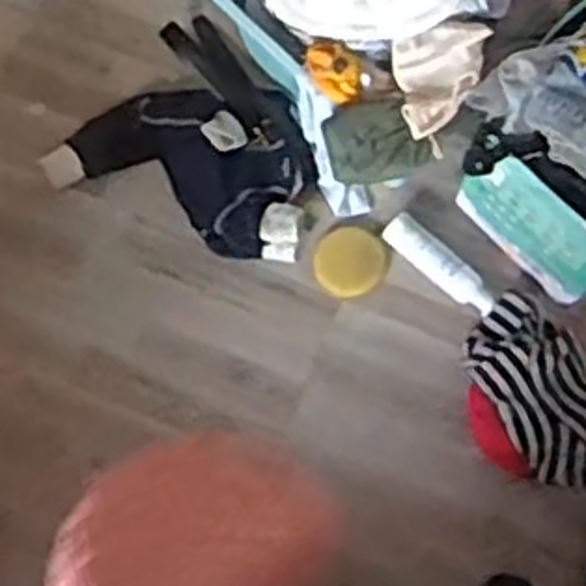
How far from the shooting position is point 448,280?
4.986 ft

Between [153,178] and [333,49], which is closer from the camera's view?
[333,49]

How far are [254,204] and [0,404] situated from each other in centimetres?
44.5

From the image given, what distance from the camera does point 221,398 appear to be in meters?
1.53

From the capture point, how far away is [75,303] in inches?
61.19

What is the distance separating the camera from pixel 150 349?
154.9 cm

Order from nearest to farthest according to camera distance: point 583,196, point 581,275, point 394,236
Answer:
point 583,196 → point 581,275 → point 394,236

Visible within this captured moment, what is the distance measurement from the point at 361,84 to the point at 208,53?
37.1 centimetres

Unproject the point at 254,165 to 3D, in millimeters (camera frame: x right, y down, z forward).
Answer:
(-54, -182, 1548)

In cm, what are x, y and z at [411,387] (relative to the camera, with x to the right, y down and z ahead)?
(16.3, 12.9, 149.6)

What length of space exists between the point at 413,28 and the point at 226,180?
36.9 cm

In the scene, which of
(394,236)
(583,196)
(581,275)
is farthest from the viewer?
(394,236)

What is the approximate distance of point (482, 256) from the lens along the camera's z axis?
1531 mm

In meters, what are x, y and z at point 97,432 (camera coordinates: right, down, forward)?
(-0.269, 0.192, 1.531)

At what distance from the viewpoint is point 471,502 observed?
1456 mm

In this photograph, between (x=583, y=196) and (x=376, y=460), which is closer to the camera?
(x=583, y=196)

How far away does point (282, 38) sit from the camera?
1414 millimetres

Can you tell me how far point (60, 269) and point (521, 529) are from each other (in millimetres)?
727

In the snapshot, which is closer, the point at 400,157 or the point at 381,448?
the point at 400,157

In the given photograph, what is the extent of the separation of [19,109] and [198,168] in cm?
28.9

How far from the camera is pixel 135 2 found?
169.3 centimetres

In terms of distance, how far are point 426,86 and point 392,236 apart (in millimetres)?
277

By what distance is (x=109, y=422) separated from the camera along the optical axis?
1.53 metres
